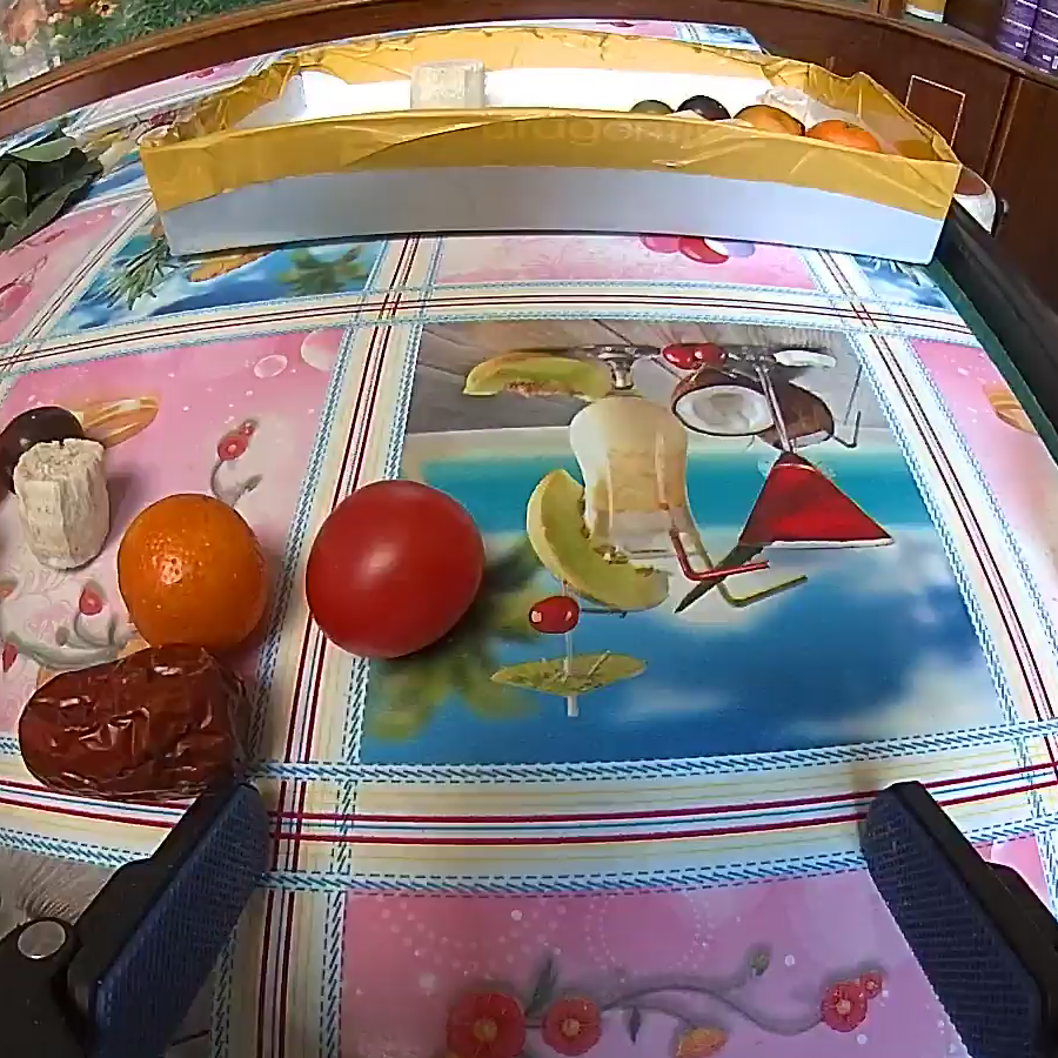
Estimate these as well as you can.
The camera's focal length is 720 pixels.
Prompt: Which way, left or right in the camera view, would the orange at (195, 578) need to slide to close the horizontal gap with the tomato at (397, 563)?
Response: right

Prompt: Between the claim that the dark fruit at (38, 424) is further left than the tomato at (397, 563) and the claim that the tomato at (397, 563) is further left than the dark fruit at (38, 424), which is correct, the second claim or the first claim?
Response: the first claim

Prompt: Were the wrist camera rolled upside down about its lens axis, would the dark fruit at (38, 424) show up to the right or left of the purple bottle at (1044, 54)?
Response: right

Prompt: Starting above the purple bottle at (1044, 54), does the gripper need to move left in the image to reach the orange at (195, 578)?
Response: yes

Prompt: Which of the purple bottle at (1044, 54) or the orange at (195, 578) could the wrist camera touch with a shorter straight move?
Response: the orange

